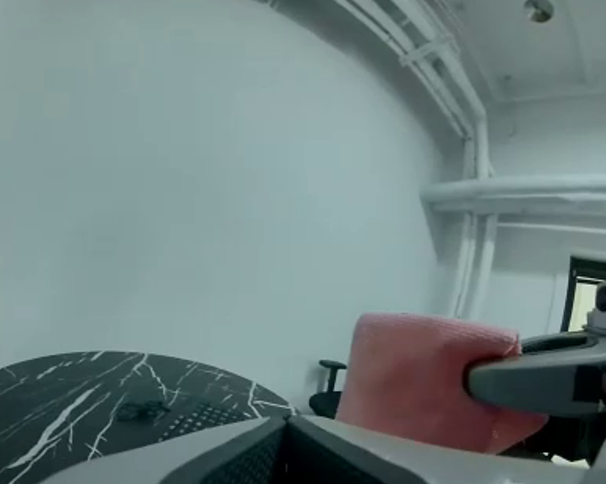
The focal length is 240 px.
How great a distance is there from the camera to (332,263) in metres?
1.292

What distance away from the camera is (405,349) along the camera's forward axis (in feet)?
0.435

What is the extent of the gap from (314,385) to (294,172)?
1.174 metres

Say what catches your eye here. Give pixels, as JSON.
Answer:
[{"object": "table", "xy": [38, 409]}]

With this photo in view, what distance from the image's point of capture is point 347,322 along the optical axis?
133.6 centimetres

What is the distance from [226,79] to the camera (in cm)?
104.5

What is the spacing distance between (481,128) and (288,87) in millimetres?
1467

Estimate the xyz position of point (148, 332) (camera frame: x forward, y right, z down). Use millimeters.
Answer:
(776, -613, 334)

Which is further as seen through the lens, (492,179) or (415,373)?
(492,179)

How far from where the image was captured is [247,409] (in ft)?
1.551

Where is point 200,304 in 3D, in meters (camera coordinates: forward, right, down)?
(0.909, -0.430, 0.248)

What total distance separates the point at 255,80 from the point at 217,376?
1327 mm

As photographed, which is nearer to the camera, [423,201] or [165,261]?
[165,261]

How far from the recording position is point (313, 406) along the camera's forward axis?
1028 millimetres

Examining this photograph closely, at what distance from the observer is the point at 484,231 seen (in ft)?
5.244

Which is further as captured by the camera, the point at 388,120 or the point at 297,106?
the point at 388,120

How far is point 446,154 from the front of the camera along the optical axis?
2.037 m

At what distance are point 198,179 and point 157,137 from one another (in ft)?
0.807
